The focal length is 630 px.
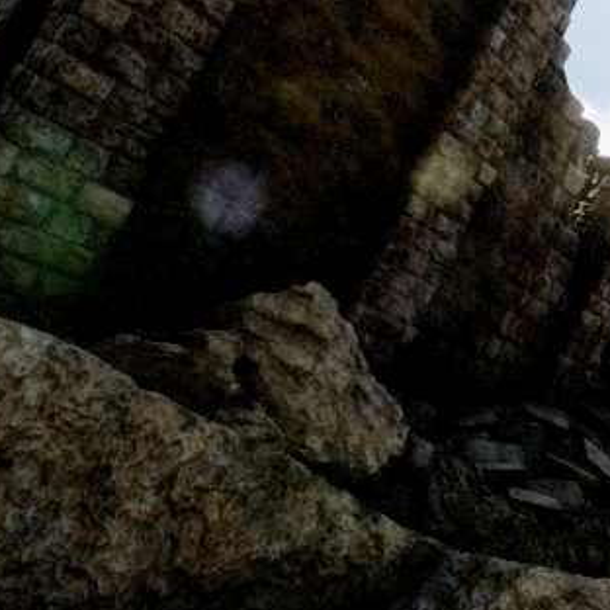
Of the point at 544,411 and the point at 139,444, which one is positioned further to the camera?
the point at 544,411

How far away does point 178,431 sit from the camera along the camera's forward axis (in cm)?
526

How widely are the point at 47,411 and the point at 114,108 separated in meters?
2.98

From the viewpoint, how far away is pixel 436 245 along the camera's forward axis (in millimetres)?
8980

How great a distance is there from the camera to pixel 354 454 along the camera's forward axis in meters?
6.12

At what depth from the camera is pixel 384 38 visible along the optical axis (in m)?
7.55

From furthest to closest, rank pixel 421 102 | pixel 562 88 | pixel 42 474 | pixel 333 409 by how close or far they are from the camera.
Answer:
1. pixel 562 88
2. pixel 421 102
3. pixel 333 409
4. pixel 42 474

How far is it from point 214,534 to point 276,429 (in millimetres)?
897

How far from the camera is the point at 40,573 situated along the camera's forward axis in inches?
188

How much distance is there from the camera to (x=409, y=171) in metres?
8.48

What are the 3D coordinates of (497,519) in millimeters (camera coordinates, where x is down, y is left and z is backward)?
(2639, -2492, -8484)

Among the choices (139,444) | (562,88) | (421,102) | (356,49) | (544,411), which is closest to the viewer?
(139,444)

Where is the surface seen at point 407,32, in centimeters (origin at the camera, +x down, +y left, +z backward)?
(-361, -136, -770)

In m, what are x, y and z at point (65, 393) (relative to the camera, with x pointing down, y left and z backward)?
(0.58, 1.68, -4.80)

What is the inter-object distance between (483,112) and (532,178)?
213cm

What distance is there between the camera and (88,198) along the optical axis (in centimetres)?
630

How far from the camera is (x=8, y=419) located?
462 cm

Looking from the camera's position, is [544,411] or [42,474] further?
[544,411]

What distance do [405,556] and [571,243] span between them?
7349 mm

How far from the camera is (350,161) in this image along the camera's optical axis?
8.02 metres

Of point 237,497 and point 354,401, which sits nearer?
point 237,497

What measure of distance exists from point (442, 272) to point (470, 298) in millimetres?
1236

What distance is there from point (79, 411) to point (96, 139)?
2.72 metres
